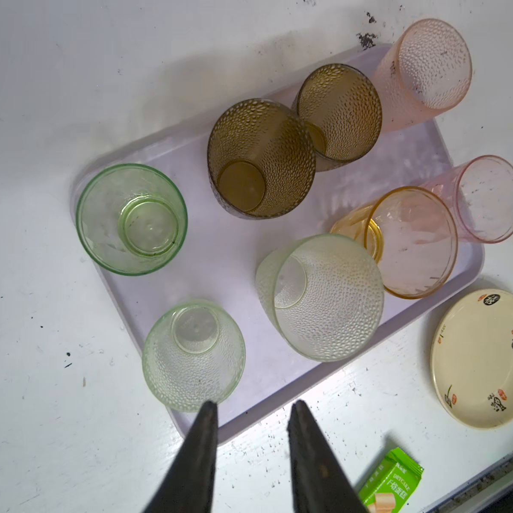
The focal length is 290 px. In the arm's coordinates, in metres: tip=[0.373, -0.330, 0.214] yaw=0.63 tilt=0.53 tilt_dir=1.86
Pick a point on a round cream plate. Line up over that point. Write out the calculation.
Round cream plate: pixel (486, 348)
Where the gripper would land: (211, 311)
Gap right in the picture ~ 0.328 m
Gap up in the picture ~ -0.054 m
Picture right, in the arm's axes = (cos(yaw), sin(yaw)) = (cos(0.63), sin(0.63)) = (0.808, 0.589)
Picture up, in the arm's axes = (-sin(yaw), cos(yaw)) = (-0.589, 0.808)
Move = gap right * picture right + gap up * picture up = 0.328 * (0.808, 0.589) + (-0.054) * (-0.589, 0.808) = (0.297, 0.150) m
Goal = tip + move = (0.373, -0.330) + (0.297, 0.150) = (0.670, -0.180) m
Length of the move = sqrt(0.297**2 + 0.150**2) = 0.333 m
Lined up to begin with (within 0.02 m)? 0.333 >= 0.02, so no
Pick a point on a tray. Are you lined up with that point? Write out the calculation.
Tray: pixel (227, 244)
Where the gripper would land: (211, 311)
Gap right in the picture ~ 0.015 m
Gap up in the picture ~ 0.062 m
Picture right, in the arm's axes = (cos(yaw), sin(yaw)) = (cos(0.63), sin(0.63)) = (0.808, 0.589)
Picture up, in the arm's axes = (-sin(yaw), cos(yaw)) = (-0.589, 0.808)
Move = gap right * picture right + gap up * picture up = 0.015 * (0.808, 0.589) + 0.062 * (-0.589, 0.808) = (-0.024, 0.059) m
Goal = tip + move = (0.373, -0.330) + (-0.024, 0.059) = (0.349, -0.271) m
Length of the move = sqrt((-0.024)**2 + 0.059**2) = 0.064 m
Lined up (within 0.02 m)? 0.064 >= 0.02, so no
